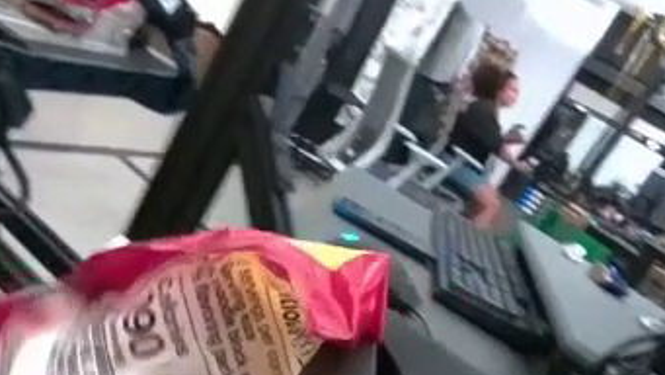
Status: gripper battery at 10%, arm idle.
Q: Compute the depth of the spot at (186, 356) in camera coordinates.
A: 10.9 cm
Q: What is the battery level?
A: 10%
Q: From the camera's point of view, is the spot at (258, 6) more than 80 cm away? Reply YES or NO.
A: NO
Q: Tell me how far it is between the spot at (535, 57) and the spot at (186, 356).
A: 522.1 cm
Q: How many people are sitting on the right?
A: One person
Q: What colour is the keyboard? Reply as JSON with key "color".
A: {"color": "black"}
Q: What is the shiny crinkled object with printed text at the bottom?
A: It is a packet with nutrition information printed on it.
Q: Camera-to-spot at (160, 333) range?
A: 11.2 cm
